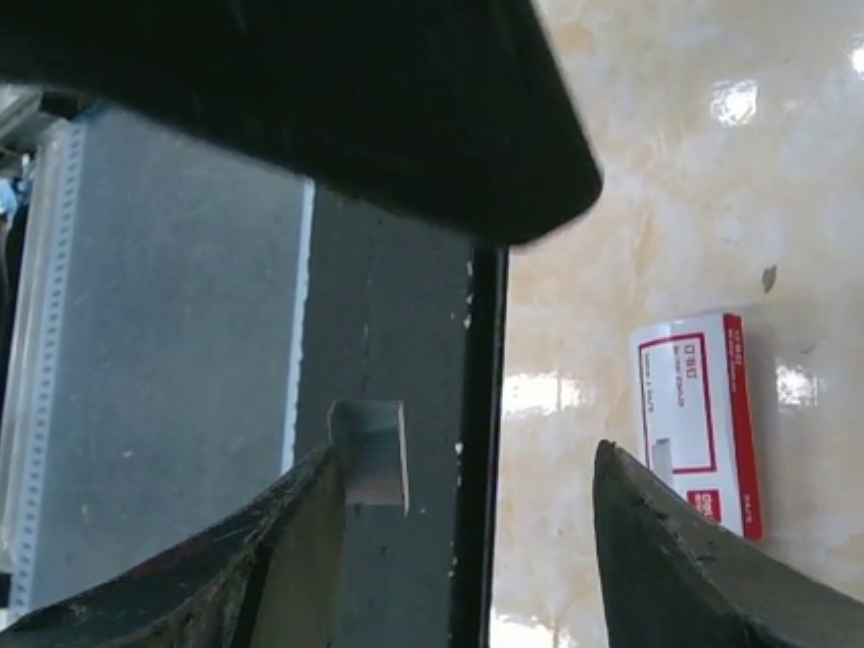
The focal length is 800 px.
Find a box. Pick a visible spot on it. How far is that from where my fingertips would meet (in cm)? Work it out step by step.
Where the fingertips would meet: pixel (469, 469), depth ~ 14.9 cm
Box: pixel (697, 426), depth ~ 24.4 cm
Ahead = object depth - fingertip depth = 24.4 - 14.9 = 9.5 cm
Right of the fingertips ~ 6.7 cm
Down from the fingertips ~ 0.0 cm
Total distance = sqrt(ahead**2 + right**2 + down**2) = sqrt(9.5**2 + 6.7**2 + 0.0**2) = 11.6 cm
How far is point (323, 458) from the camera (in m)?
0.136
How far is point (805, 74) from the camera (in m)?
0.255
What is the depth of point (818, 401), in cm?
23.9
